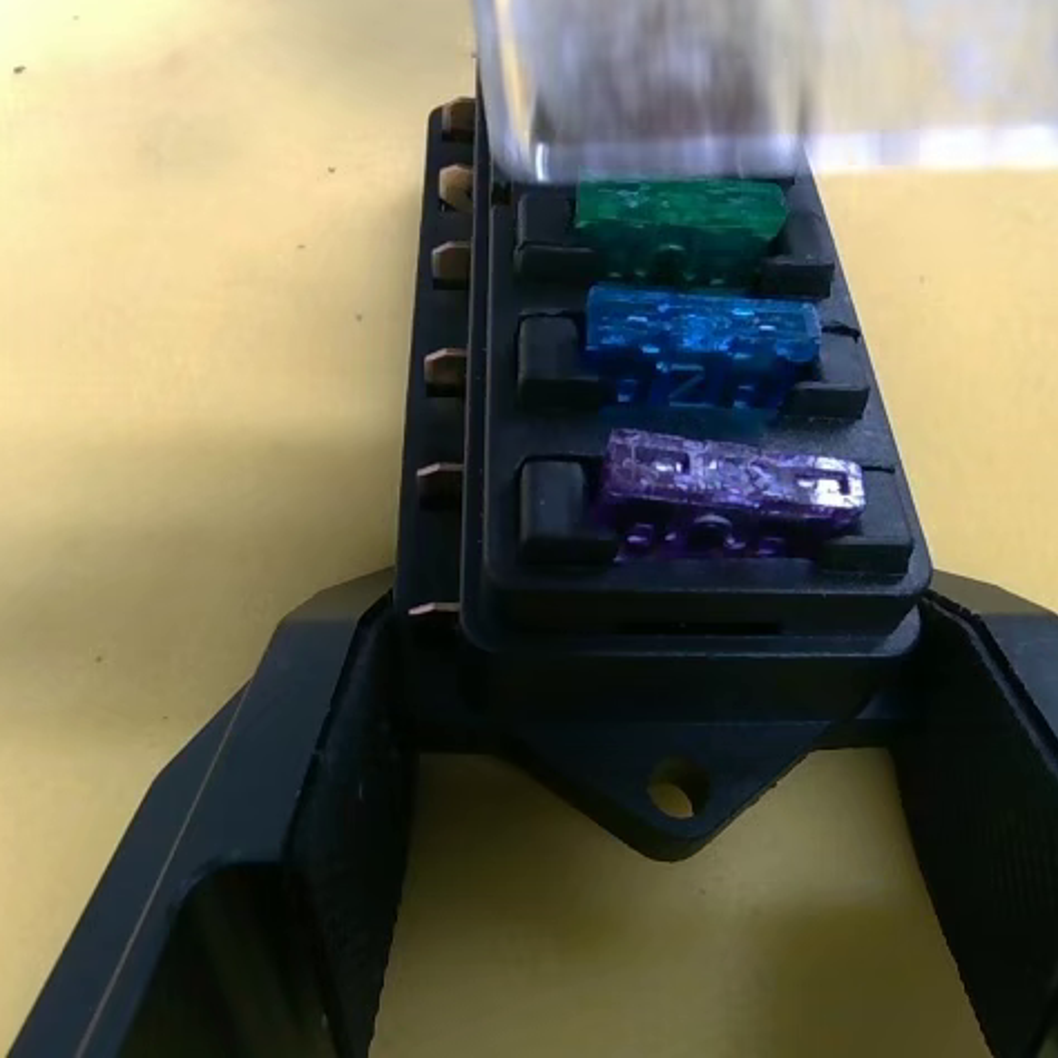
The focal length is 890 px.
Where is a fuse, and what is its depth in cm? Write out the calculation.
Position in the image: (675, 349)
Opposite edges: (586, 342), (813, 359)
Span in the image = sqrt((813 - 586)^2 + (359 - 342)^2) = 228 px
Physical span: about 2.0 cm
Distance from the camera = focal length * physical span / span in the image = 890 * 2.0 / 228 = 7.8 cm
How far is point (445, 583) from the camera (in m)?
0.081
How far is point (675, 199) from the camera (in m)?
0.085
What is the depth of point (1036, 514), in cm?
11.1
